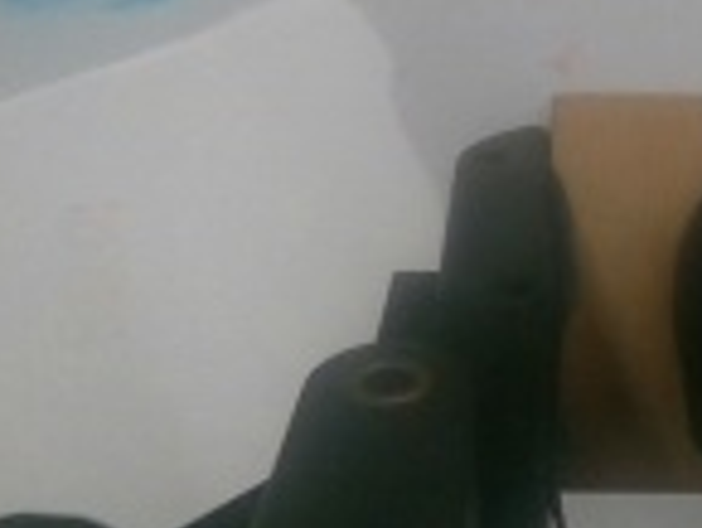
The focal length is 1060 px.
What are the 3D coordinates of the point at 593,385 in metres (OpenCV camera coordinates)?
(0.021, 0.011, 0.092)

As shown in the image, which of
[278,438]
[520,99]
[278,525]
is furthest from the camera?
[520,99]

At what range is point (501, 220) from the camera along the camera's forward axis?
0.288ft

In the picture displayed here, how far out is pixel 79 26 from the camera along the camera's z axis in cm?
25.7

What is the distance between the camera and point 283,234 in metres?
0.23

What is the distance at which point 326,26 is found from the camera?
25.8 centimetres

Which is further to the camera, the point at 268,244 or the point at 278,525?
the point at 268,244

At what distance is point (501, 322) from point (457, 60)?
0.608 feet

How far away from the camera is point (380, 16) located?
0.26 m

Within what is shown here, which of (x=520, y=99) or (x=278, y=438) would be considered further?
(x=520, y=99)

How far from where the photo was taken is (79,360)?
0.22 meters

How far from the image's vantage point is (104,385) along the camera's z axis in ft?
0.71

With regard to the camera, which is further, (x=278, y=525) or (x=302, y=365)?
(x=302, y=365)

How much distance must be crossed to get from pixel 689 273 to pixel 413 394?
0.03 meters

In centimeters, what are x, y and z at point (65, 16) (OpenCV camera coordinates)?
(-6.6, -5.8, 25.9)

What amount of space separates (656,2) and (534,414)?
0.698 ft

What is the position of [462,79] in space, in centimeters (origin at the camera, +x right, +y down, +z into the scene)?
(2.7, -4.4, 25.1)

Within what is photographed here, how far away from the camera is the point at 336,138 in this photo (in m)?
0.24

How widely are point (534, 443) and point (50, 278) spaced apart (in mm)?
167

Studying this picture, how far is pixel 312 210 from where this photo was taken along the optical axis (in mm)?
234

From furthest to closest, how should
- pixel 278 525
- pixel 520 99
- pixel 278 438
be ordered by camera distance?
pixel 520 99 → pixel 278 438 → pixel 278 525
